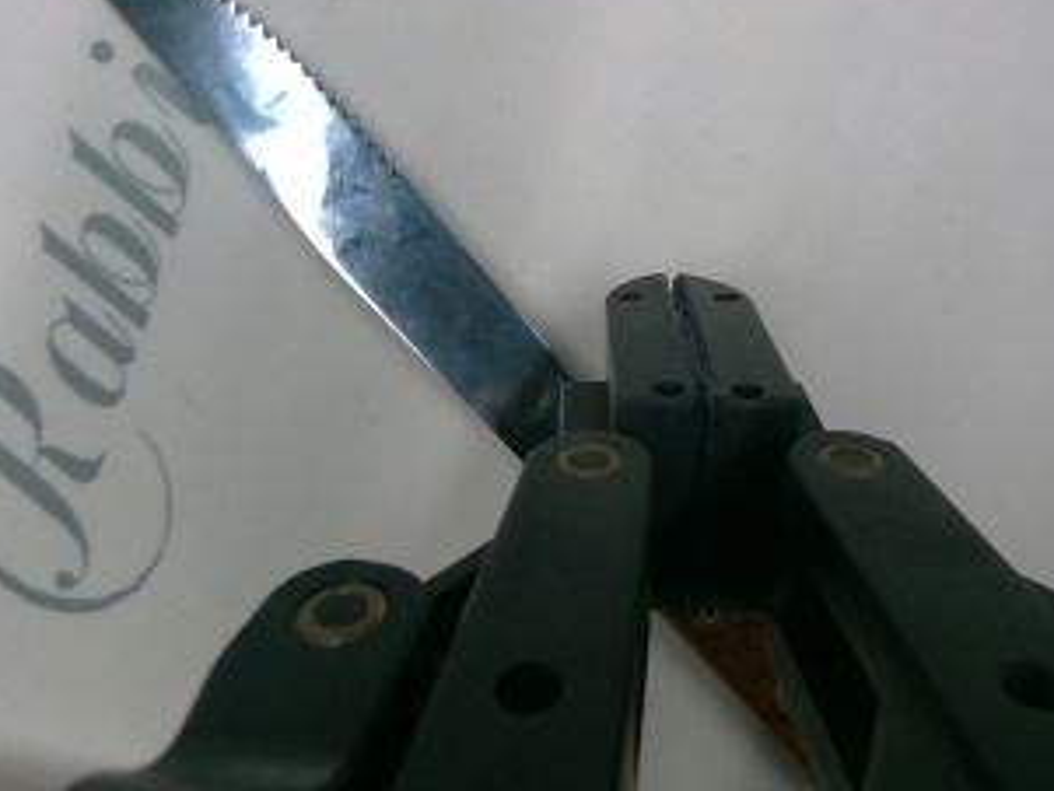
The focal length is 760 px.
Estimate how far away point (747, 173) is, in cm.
11.2
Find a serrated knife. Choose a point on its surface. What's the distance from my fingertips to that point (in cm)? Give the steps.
Where the fingertips would meet: at (687, 385), depth ≈ 11.2 cm
Serrated knife: at (351, 215), depth ≈ 10.8 cm
Ahead = object depth − fingertip depth = 10.8 − 11.2 = -0.4 cm
Right of the fingertips ≈ -4.8 cm
Down from the fingertips ≈ -2.4 cm
Straight-line distance = √(ahead² + right² + down²) = √((-0.4)² + (-4.8)² + (-2.4)²) = 5.4 cm
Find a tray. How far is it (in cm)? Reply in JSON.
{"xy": [1013, 162], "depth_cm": 11.5}
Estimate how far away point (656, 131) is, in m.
0.110
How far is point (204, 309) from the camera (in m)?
0.107
